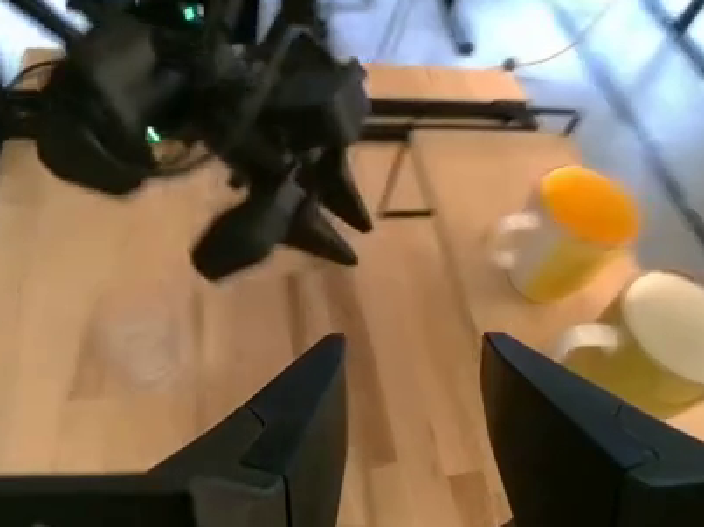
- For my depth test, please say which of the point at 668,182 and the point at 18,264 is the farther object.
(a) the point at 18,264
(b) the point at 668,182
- b
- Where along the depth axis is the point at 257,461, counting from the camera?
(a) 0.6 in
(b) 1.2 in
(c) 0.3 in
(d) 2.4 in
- d
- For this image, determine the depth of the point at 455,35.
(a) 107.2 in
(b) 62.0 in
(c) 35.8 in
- a
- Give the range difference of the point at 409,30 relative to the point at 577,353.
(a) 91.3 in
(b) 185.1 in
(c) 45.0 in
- a
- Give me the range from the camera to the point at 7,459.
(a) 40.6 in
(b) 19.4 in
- b
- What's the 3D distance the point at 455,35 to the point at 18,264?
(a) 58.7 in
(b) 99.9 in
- b
